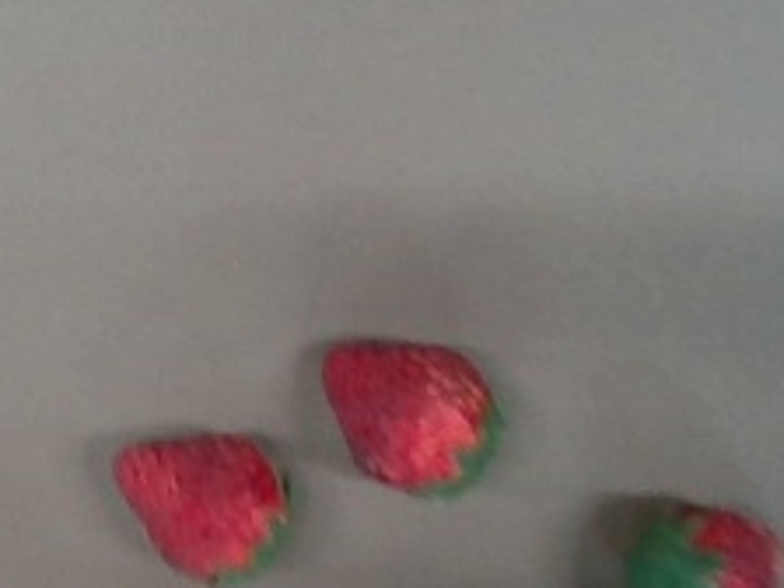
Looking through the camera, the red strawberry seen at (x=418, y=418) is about 27.3 cm away.
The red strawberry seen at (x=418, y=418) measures 3.3 cm across.
